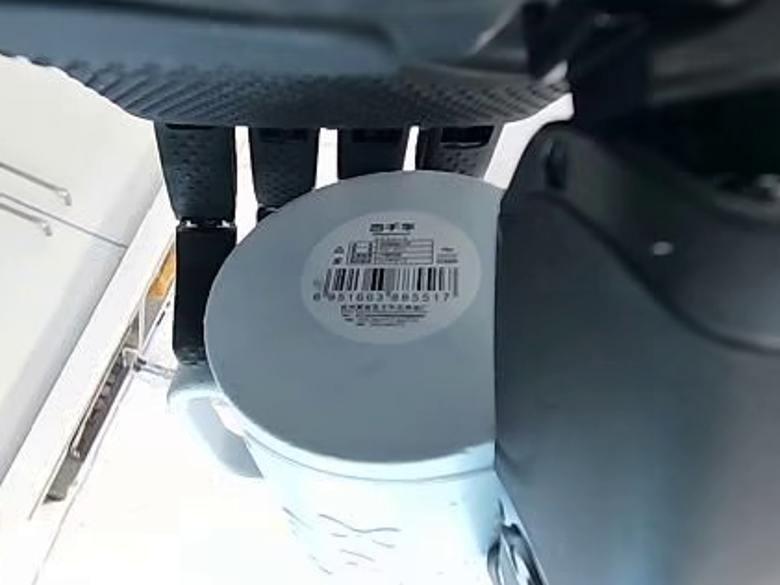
**Question:** teleop here, will the white barcode label near [391, 278] fit between the pads at 6 cm open? True or false?
**Answer:** true

**Question:** So how far away from us is the white barcode label near [391, 278] in this picture, in cm? Tell me briefly.
**Answer:** It's roughly 9.0 cm from the lens.

